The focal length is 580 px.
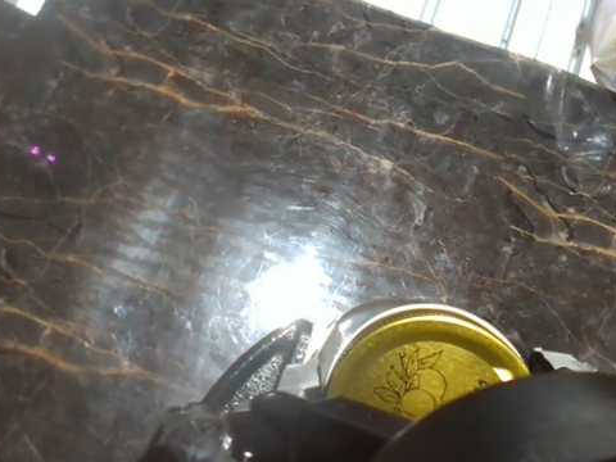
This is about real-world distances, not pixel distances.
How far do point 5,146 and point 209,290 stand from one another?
129 mm

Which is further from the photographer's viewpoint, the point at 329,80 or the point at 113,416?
the point at 329,80

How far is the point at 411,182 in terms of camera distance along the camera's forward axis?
1.029ft

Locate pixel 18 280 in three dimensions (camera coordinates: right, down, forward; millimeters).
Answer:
(-141, 24, 288)

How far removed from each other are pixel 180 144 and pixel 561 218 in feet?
0.686

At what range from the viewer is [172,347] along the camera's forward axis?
11.19 inches

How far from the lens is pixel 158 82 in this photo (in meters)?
0.319

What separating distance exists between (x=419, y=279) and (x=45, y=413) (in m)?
0.191

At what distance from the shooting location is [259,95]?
321 millimetres

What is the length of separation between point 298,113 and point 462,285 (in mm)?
128

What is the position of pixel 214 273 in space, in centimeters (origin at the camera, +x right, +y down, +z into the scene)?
(-4.7, 2.2, 29.5)

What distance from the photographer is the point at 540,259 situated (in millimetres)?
307

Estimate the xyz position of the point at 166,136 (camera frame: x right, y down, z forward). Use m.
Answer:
(-0.075, -0.050, 0.311)

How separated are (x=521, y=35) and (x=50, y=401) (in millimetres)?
321

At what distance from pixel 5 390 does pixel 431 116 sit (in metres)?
0.257

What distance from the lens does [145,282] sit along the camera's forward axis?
0.956 feet

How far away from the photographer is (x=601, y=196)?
12.54 inches

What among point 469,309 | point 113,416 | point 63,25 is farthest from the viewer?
point 63,25

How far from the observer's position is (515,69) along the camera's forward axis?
33.5cm

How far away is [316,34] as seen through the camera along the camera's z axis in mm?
333

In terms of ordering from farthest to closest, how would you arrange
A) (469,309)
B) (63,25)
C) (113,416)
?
(63,25) → (469,309) → (113,416)

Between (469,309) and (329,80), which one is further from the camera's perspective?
(329,80)
